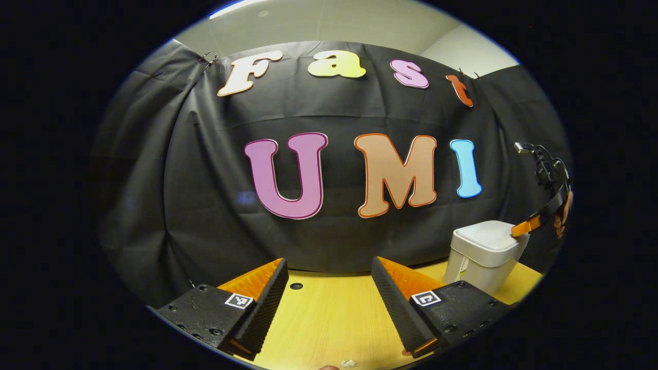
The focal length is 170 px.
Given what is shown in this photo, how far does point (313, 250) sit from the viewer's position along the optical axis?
0.54m

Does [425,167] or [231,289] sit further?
[425,167]

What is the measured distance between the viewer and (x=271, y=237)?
1.760ft

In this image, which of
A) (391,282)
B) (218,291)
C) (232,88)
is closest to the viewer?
(218,291)

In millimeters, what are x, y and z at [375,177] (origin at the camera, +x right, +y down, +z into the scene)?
(147, -42, 502)

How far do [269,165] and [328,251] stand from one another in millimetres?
387

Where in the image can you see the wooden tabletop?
(329, 318)

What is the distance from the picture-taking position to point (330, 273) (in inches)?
22.81

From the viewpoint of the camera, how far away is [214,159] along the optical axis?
489mm

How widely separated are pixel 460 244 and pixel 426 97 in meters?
0.65

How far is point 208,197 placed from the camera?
46.8 cm

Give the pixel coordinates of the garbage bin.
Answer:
(483, 254)

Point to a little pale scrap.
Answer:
(348, 363)

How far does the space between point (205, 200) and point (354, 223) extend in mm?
524

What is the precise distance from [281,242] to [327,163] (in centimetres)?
35.0

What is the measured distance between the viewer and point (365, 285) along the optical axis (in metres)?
0.48

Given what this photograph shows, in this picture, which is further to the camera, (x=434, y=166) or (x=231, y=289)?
(x=434, y=166)

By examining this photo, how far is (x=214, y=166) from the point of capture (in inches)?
19.27

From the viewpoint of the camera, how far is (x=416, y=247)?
1.742 feet

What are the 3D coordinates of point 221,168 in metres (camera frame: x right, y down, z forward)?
(-0.384, -0.083, 0.498)
